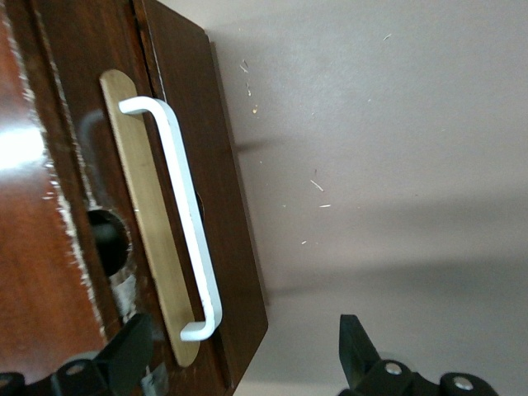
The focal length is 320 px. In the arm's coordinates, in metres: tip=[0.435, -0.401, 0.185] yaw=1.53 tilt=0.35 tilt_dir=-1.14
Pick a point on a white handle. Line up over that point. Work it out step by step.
White handle: at (196, 330)
Going straight down, the gripper lands at: (312, 217)
Error right in the picture ≈ -0.048 m
Error up in the picture ≈ -0.034 m
Picture right, in the arm's axes = (cos(yaw), sin(yaw)) = (cos(1.53), sin(1.53)) = (0.041, 0.999)
Picture up, in the arm's axes = (-sin(yaw), cos(yaw)) = (-0.999, 0.041)
Move = error right × picture right + error up × picture up = -0.048 × (0.041, 0.999) + (-0.034) × (-0.999, 0.041) = (0.032, -0.049) m
Goal = tip + move = (0.435, -0.401) + (0.032, -0.049) = (0.467, -0.450) m
Distance to move = √(0.032² + (-0.049)²) = 0.059 m
Already lined up (within 0.02 m)? 0.059 ≥ 0.02, so no
